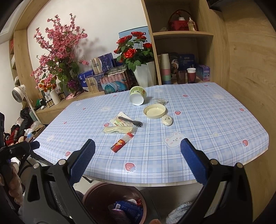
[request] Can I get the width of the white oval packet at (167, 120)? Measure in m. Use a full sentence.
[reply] A grasp on the white oval packet at (167, 120) requires a jaw opening of about 0.044 meters.
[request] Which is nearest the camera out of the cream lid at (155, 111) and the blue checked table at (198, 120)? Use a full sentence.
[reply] In this photo, of the cream lid at (155, 111) and the blue checked table at (198, 120), the one closer to the camera is the blue checked table.
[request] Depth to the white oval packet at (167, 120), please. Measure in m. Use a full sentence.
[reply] Relative to the camera, the white oval packet at (167, 120) sits at a depth of 0.358 meters.
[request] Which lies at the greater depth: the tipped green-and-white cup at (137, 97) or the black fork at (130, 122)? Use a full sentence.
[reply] Between the tipped green-and-white cup at (137, 97) and the black fork at (130, 122), the greater distance from the camera belongs to the tipped green-and-white cup.
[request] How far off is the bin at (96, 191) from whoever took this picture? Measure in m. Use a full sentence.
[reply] In this image, the depth of the bin at (96, 191) is roughly 0.336 meters.
